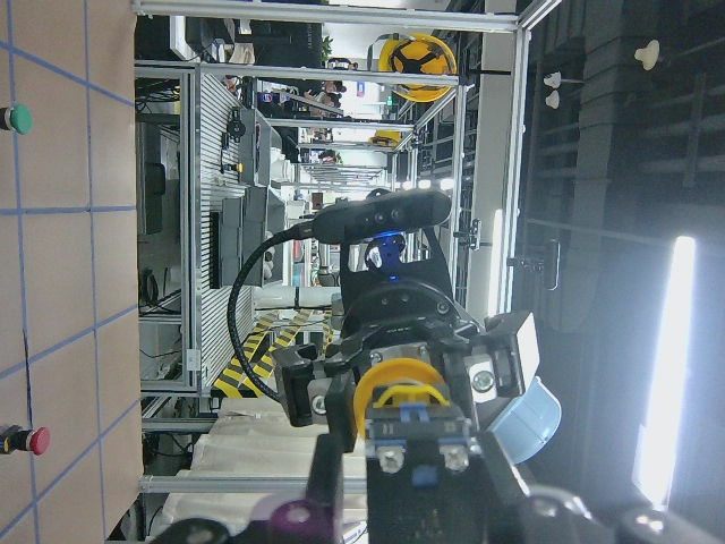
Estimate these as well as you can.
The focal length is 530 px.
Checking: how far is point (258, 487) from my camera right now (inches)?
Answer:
50.5
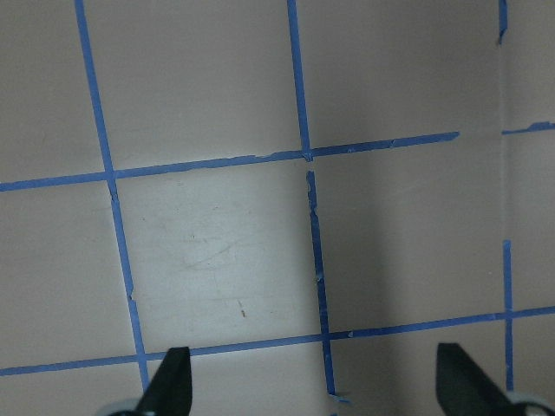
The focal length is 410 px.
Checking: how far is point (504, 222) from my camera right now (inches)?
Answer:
20.0
